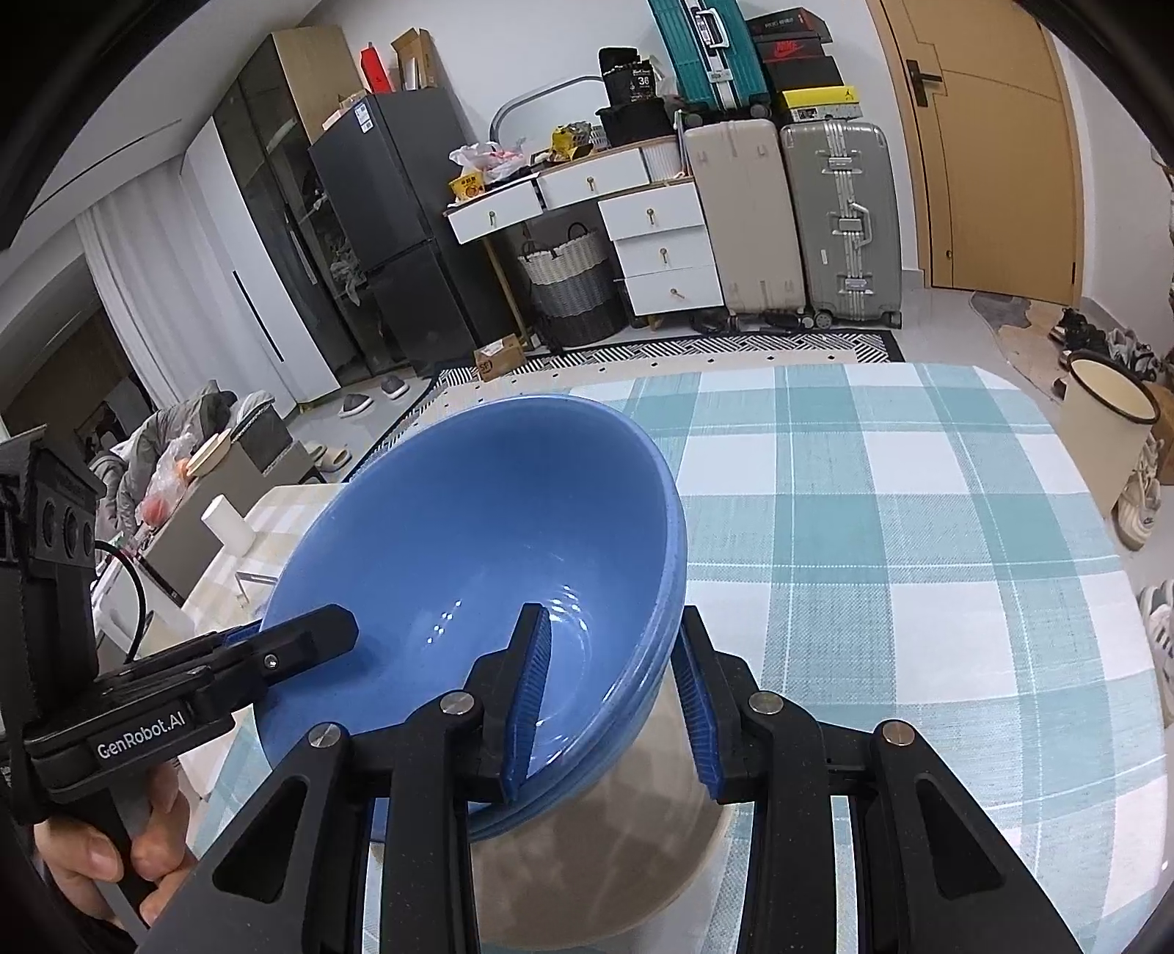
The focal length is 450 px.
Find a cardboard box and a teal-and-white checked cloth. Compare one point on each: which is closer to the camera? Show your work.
Cardboard box: pixel (503, 356), depth: about 177.4 cm
Teal-and-white checked cloth: pixel (899, 541), depth: about 23.6 cm
Comparison: 23.6 < 177.4
Closer to the camera: teal-and-white checked cloth
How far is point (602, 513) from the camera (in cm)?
17.6
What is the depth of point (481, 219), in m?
1.408
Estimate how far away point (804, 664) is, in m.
0.206
